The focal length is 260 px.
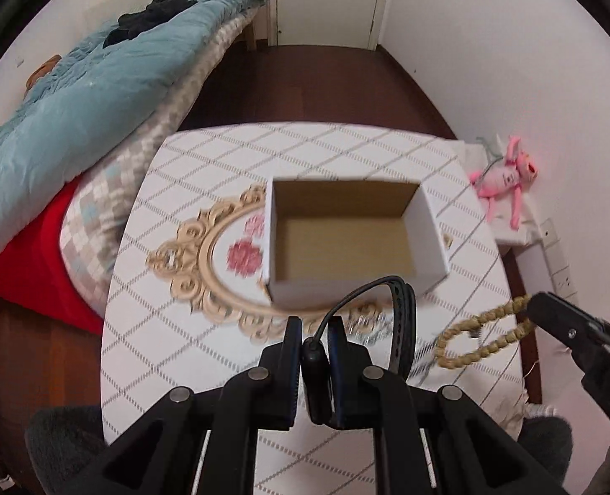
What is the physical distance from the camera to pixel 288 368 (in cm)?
7.8

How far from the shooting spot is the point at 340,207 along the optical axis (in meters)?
0.32

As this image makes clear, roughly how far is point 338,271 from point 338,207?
8.1 centimetres

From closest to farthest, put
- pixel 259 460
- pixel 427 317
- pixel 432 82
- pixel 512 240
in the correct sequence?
pixel 259 460, pixel 427 317, pixel 512 240, pixel 432 82

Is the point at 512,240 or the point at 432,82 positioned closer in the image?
the point at 512,240

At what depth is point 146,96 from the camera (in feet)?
1.22

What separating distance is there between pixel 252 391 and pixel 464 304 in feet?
1.01

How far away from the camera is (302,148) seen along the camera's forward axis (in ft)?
1.28

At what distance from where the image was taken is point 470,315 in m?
0.27

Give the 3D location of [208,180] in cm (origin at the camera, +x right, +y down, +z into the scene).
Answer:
(-14.3, -10.0, 35.4)

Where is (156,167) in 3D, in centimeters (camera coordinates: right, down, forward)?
(-25.4, -13.9, 37.1)

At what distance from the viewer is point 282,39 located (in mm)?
1625

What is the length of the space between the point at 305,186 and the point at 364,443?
0.947 feet

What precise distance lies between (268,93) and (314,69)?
1.527 feet

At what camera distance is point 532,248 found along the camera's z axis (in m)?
0.62

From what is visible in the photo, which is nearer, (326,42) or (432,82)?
(432,82)

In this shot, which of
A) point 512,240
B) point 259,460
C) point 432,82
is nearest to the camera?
point 259,460

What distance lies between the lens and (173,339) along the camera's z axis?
24.9 centimetres

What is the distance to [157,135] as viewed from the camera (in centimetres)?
42.9

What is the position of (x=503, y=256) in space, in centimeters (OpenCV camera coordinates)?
(76.2, 2.9, 77.3)

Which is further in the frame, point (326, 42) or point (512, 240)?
point (326, 42)

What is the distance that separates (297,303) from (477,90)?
1.16m

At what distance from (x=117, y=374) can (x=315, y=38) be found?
2.41 metres
